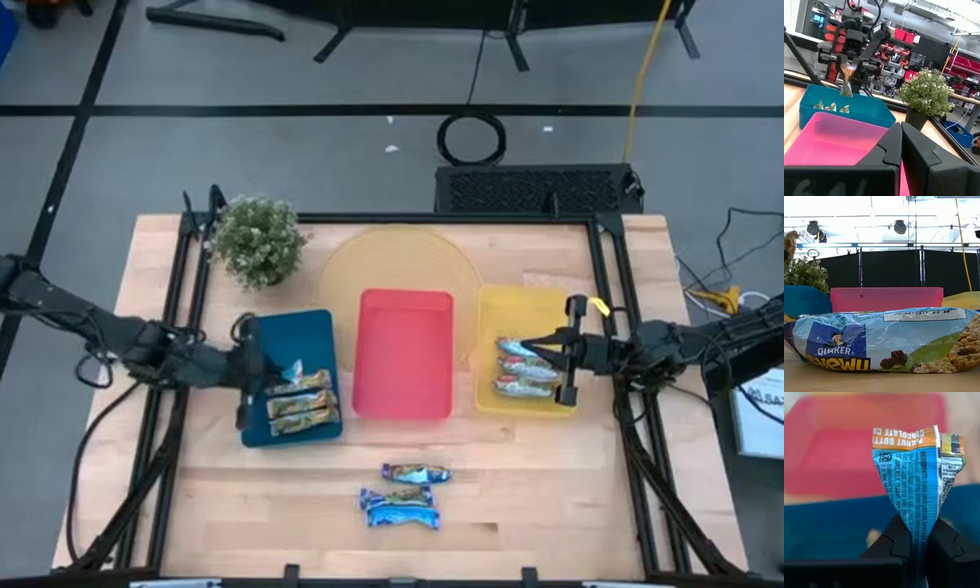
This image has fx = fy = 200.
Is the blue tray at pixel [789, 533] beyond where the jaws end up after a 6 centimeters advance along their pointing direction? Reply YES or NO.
YES.
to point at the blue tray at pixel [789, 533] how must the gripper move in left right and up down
Left: 13.1 centimeters; down: 7.9 centimeters.
